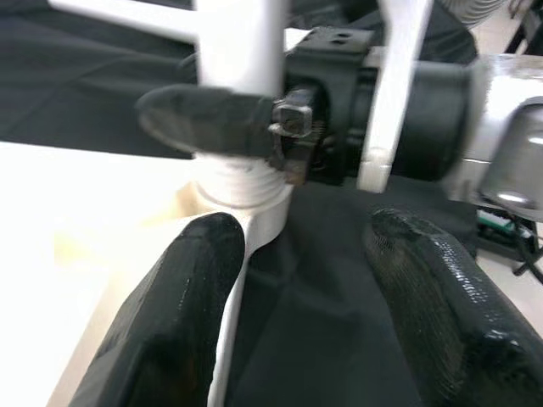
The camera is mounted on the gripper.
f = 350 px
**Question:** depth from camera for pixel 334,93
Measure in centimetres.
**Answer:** 12.6 cm

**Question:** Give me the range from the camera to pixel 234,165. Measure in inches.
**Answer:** 6.2 in

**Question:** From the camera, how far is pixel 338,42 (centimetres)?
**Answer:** 13.0 cm

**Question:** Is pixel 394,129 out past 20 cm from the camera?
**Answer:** no

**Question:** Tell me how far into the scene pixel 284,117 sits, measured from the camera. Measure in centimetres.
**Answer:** 11.7 cm

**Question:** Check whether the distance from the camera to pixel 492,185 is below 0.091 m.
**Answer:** no

